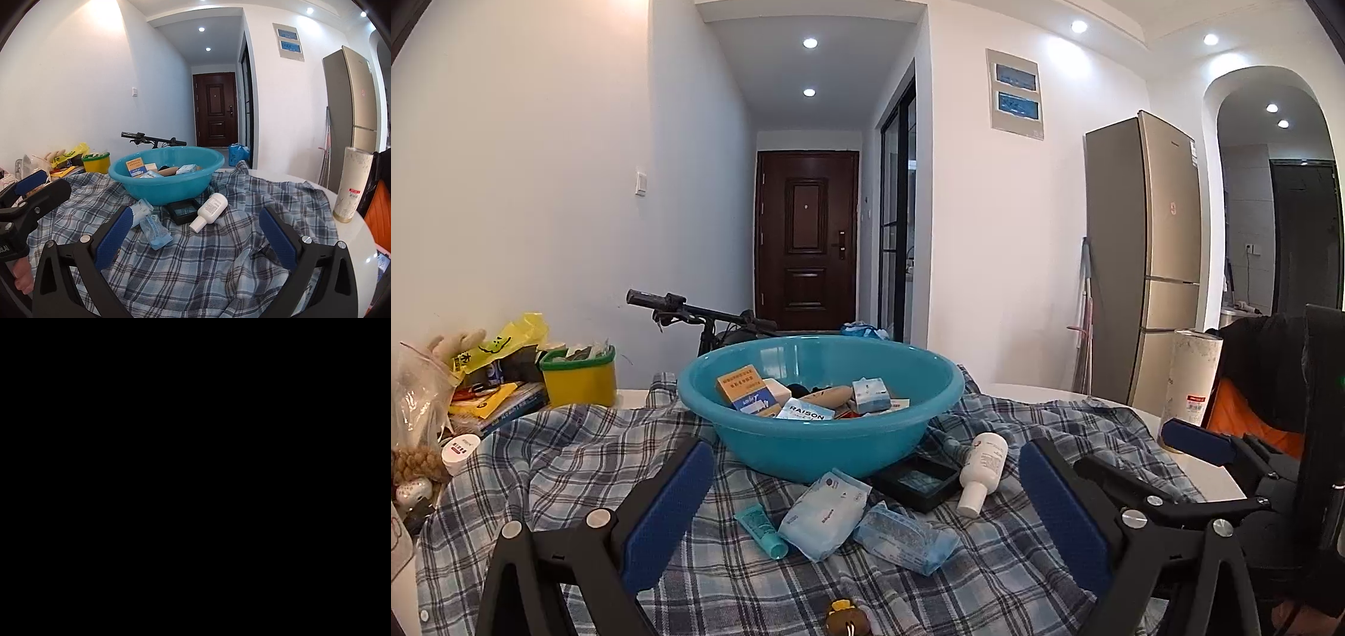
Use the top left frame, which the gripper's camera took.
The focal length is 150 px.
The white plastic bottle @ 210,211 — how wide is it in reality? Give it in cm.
roughly 3.9 centimetres
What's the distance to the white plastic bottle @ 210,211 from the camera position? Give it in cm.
The depth is 27.2 centimetres.
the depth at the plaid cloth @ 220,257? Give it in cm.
Estimated at 20.6 centimetres.
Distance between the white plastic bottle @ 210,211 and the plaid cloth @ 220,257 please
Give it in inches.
My estimate is 3.5 inches.
